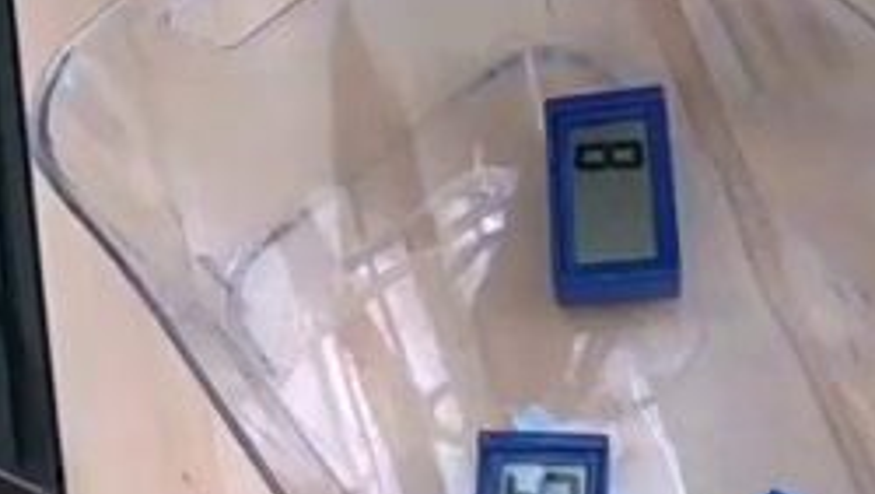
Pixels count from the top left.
[INFO] true width of the small blue clock at (610, 201) (centimetres): 3
[INFO] the small blue clock at (610, 201) distance to camera (centimetres): 32
